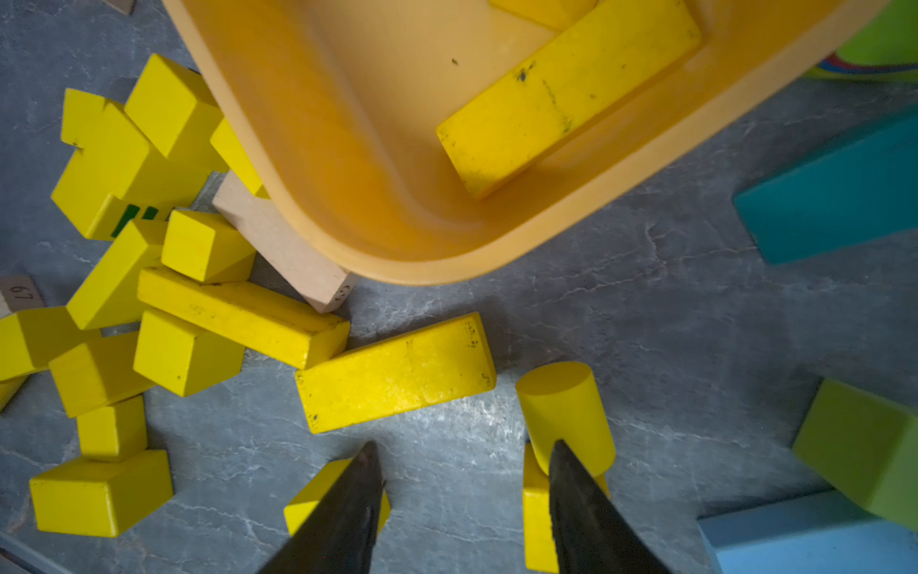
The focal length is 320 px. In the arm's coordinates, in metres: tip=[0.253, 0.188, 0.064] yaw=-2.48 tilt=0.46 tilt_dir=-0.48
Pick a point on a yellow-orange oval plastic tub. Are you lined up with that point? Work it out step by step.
Yellow-orange oval plastic tub: at (336, 80)
Where the gripper would land: (486, 393)
Error right in the image: about -0.068 m
Error up in the image: about 0.131 m
Image right, in the arm's axes = (cos(yaw), sin(yaw)) = (cos(-2.48), sin(-2.48)) = (-0.789, -0.614)
Image up, in the arm's axes = (-sin(yaw), cos(yaw)) = (0.614, -0.789)
Move = error right * image right + error up * image up = -0.068 * (-0.789, -0.614) + 0.131 * (0.614, -0.789) = (0.134, -0.062) m
Target = tip + move = (0.253, 0.188) + (0.134, -0.062) = (0.387, 0.126) m
Distance to move = sqrt(0.134^2 + (-0.062)^2) = 0.148 m
Lined up (within 0.02 m)? 0.148 >= 0.02, so no
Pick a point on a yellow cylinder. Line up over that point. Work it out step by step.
Yellow cylinder: at (556, 391)
Where the gripper would land: (486, 393)
Error right in the image: about 0.028 m
Error up in the image: about 0.013 m
Image right, in the arm's axes = (cos(yaw), sin(yaw)) = (cos(-2.48), sin(-2.48)) = (-0.789, -0.614)
Image up, in the arm's axes = (-sin(yaw), cos(yaw)) = (0.614, -0.789)
Move = error right * image right + error up * image up = 0.028 * (-0.789, -0.614) + 0.013 * (0.614, -0.789) = (-0.014, -0.027) m
Target = tip + move = (0.253, 0.188) + (-0.014, -0.027) = (0.239, 0.161) m
Distance to move = sqrt((-0.014)^2 + (-0.027)^2) = 0.030 m
Already lined up (within 0.02 m)? 0.030 >= 0.02, so no
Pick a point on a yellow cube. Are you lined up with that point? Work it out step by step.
Yellow cube: at (91, 497)
Where the gripper would land: (486, 393)
Error right in the image: about -0.197 m
Error up in the image: about -0.058 m
Image right, in the arm's axes = (cos(yaw), sin(yaw)) = (cos(-2.48), sin(-2.48)) = (-0.789, -0.614)
Image up, in the arm's axes = (-sin(yaw), cos(yaw)) = (0.614, -0.789)
Move = error right * image right + error up * image up = -0.197 * (-0.789, -0.614) + (-0.058) * (0.614, -0.789) = (0.120, 0.167) m
Target = tip + move = (0.253, 0.188) + (0.120, 0.167) = (0.373, 0.355) m
Distance to move = sqrt(0.120^2 + 0.167^2) = 0.206 m
Lined up (within 0.02 m)? 0.206 >= 0.02, so no
